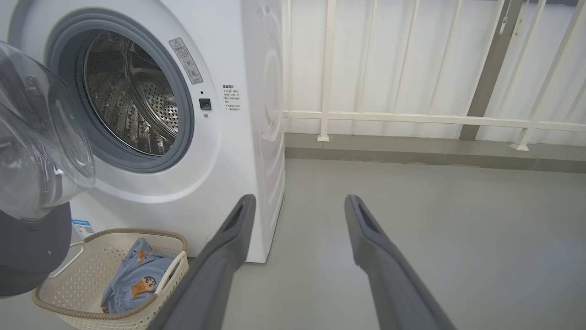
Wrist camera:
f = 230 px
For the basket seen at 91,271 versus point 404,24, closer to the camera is the basket seen at 91,271.
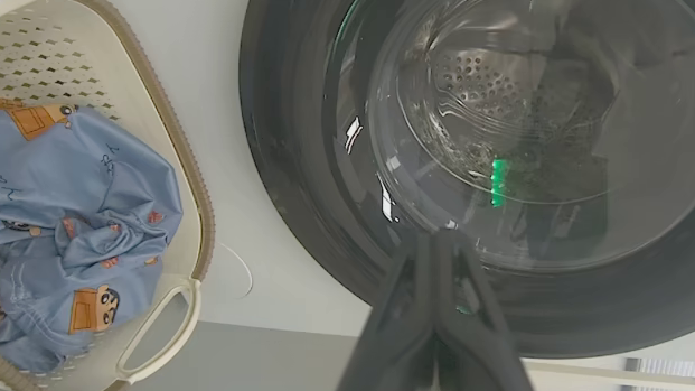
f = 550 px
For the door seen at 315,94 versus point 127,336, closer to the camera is the door seen at 315,94.
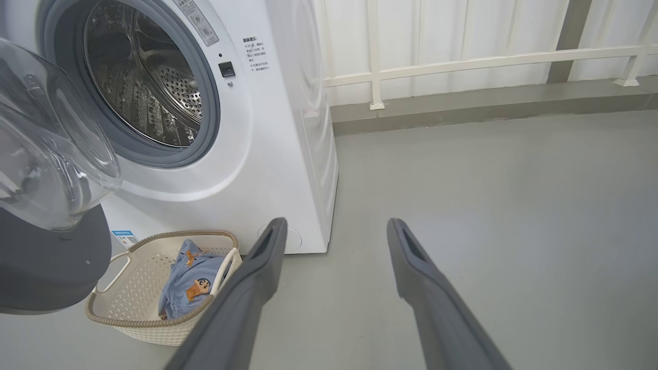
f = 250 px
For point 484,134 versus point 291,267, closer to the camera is point 291,267.
